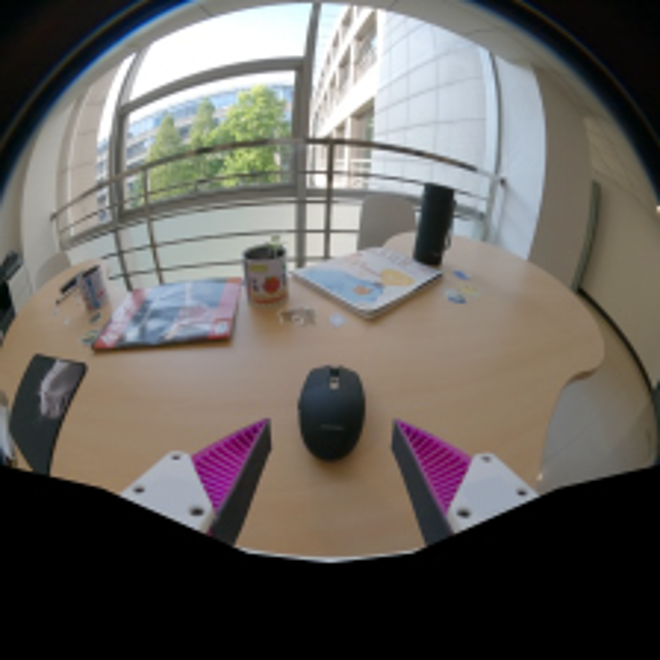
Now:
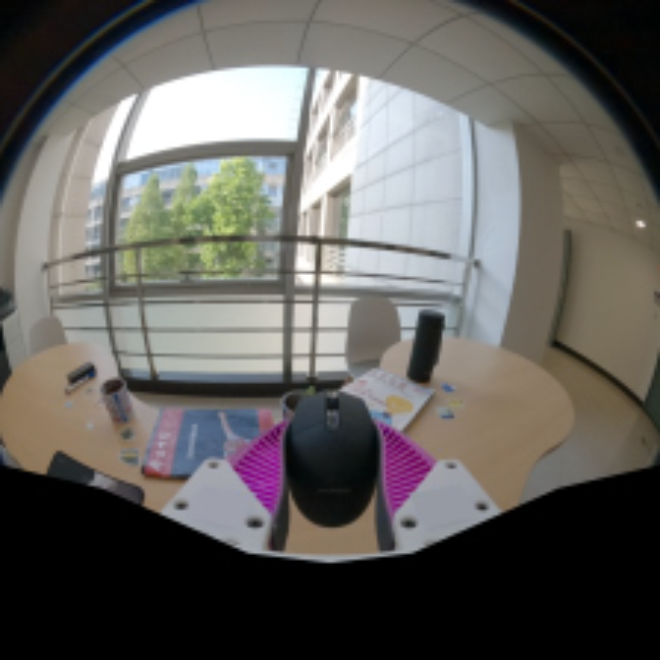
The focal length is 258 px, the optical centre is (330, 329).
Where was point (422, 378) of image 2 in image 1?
[431, 261]
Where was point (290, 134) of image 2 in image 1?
[298, 52]
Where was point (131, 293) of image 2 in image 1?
[139, 214]
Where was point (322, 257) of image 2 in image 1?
[335, 157]
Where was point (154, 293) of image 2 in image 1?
[163, 209]
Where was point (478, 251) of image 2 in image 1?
[504, 170]
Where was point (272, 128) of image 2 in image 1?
[278, 49]
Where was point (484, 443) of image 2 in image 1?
[502, 338]
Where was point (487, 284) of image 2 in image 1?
[513, 203]
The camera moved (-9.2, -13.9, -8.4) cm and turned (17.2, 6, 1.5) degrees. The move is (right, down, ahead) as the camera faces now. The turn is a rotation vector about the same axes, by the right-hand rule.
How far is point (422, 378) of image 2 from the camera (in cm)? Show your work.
Same point in image 1: (431, 261)
Lens distortion: too large to triangulate
Depth ≈ 73.5 cm
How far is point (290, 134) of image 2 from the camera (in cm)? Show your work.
Same point in image 1: (298, 52)
Lens distortion: too large to triangulate
Depth ≈ 140.1 cm
